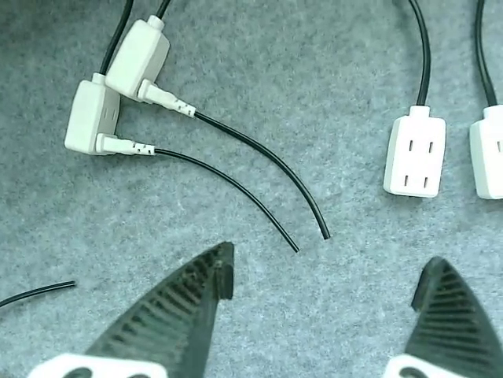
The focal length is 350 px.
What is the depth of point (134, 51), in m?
0.23
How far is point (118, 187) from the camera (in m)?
0.28
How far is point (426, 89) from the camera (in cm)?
22.6
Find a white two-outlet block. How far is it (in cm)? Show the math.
Location: (416, 149)
Edge pixels: (410, 195), (422, 106)
Size in the image = √((422 − 410)² + (195 − 106)²) = 90 px
Physical size ≈ 5.6 cm
Distance from the camera = focal length × physical size ÷ size in the image = 350 × 5.6 ÷ 90 = 21.8 cm
